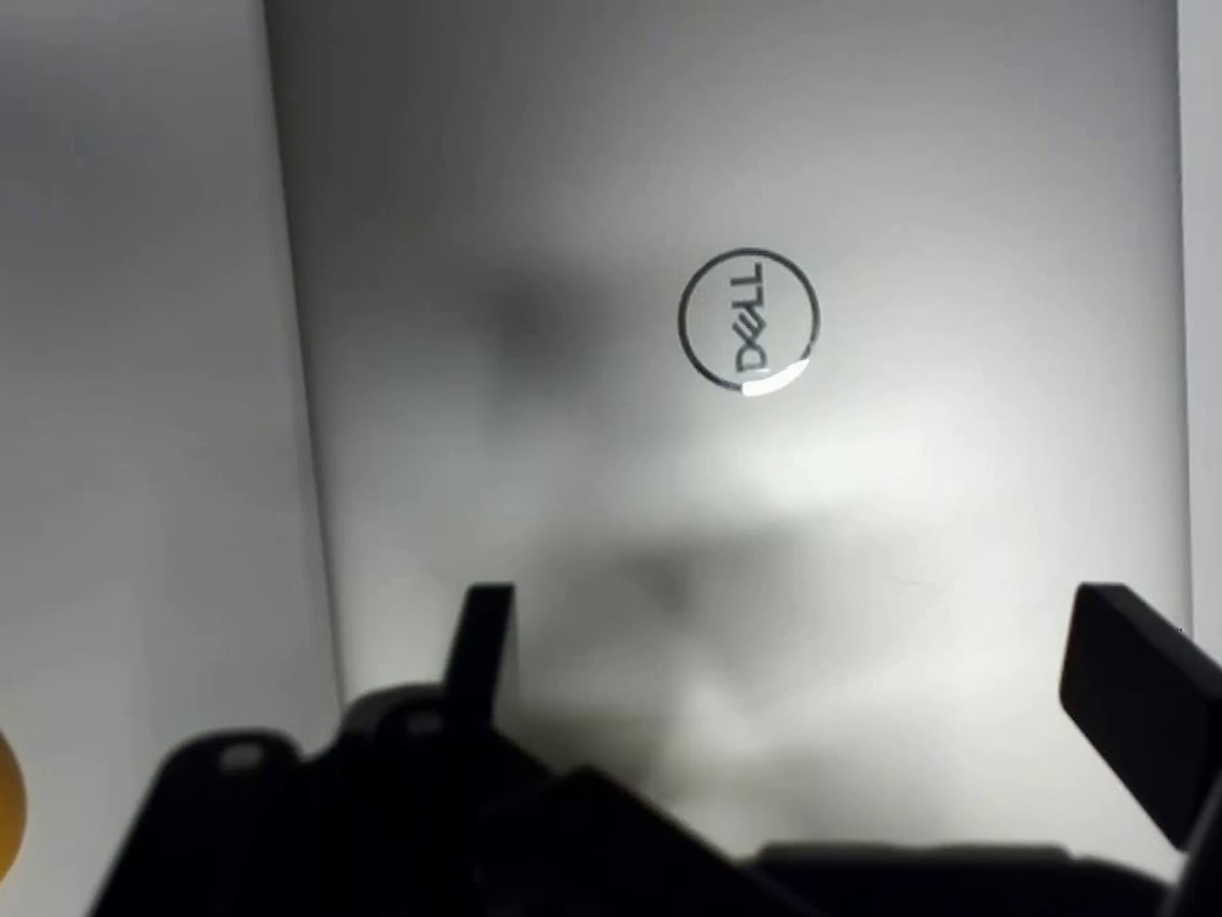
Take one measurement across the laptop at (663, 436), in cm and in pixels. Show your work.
Real span ≈ 21.8 cm
Opposite edges: (317, 436), (1185, 436)
Span in pixels = 1185 − 317 = 868 px
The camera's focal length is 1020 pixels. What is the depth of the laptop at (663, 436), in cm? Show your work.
Depth = focal length × real span / span in pixels = 1020 × 21.8 / 868 = 25.6 cm
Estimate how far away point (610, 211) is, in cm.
24.7
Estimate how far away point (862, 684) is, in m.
0.265
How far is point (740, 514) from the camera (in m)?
0.258
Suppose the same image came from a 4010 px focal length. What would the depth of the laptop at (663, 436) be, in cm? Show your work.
Depth = focal length × real span / span in pixels = 4010 × 21.8 / 868 = 100.7 cm
